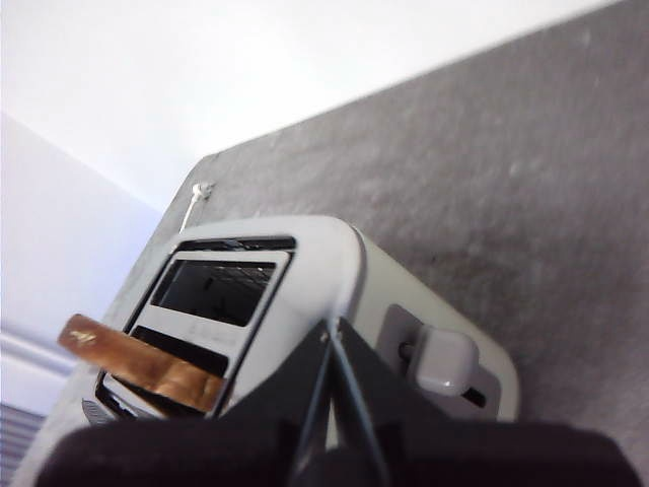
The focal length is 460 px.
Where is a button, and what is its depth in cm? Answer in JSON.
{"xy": [443, 363], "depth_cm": 20.0}
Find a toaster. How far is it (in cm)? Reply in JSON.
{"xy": [334, 274], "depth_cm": 20.8}
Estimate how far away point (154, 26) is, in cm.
74.7
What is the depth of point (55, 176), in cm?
102.3
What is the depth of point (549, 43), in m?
0.474
